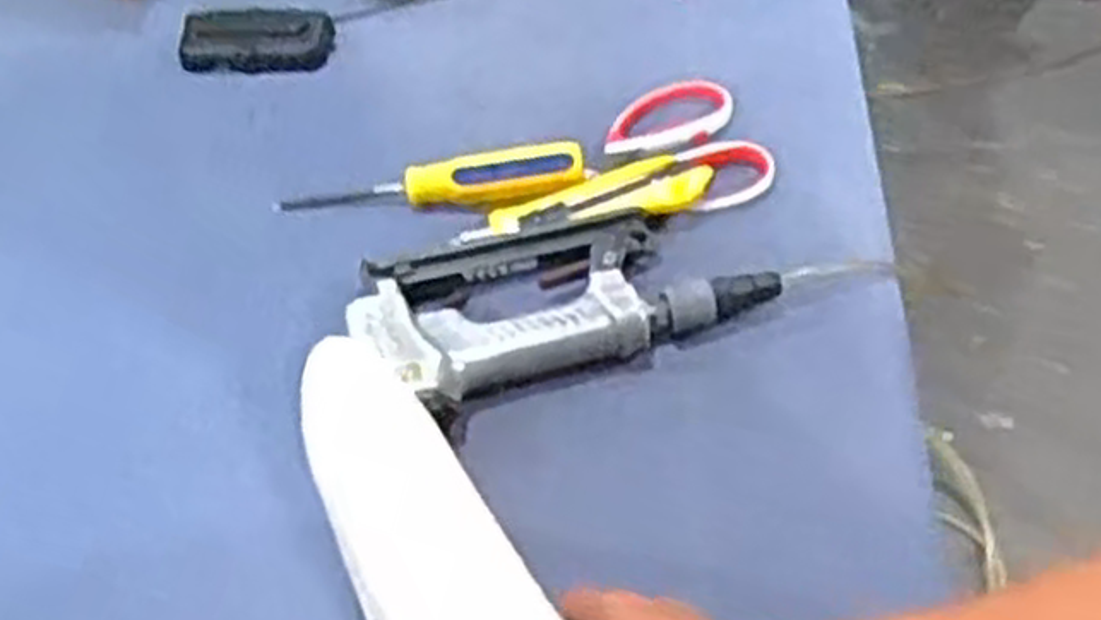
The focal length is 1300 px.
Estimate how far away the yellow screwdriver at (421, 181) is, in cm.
83.4
